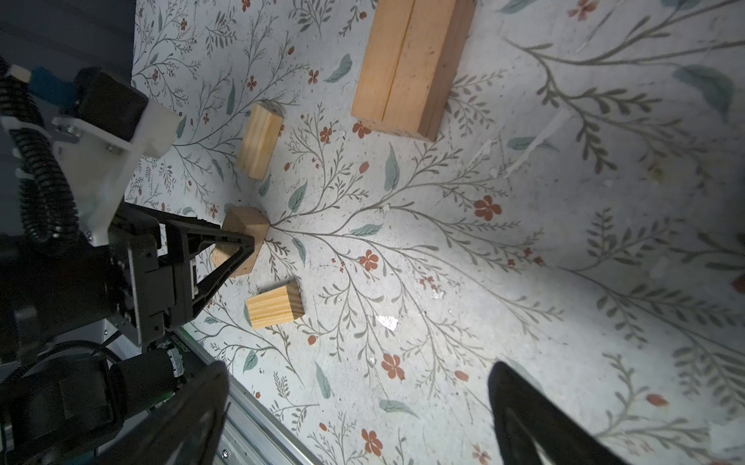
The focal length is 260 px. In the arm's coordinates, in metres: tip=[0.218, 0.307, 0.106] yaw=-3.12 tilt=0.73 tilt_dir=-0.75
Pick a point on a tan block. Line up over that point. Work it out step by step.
Tan block: at (275, 307)
Going straight down, the gripper lands at: (433, 308)
Gap right in the image ≈ -0.138 m
Gap up in the image ≈ -0.015 m
Image right, in the arm's axes = (cos(yaw), sin(yaw)) = (cos(-3.12), sin(-3.12)) = (-1.000, -0.022)
Image up, in the arm's axes = (-sin(yaw), cos(yaw)) = (0.022, -1.000)
Move = gap right · image right + gap up · image up = -0.138 · (-1.000, -0.022) + (-0.015) · (0.022, -1.000) = (0.138, 0.018) m
Target = tip + move = (0.218, 0.307) + (0.138, 0.018) = (0.356, 0.325) m
Length of the move = √(0.138² + 0.018²) = 0.139 m
Lined up to begin with (within 0.02 m)? 0.139 ≥ 0.02, so no
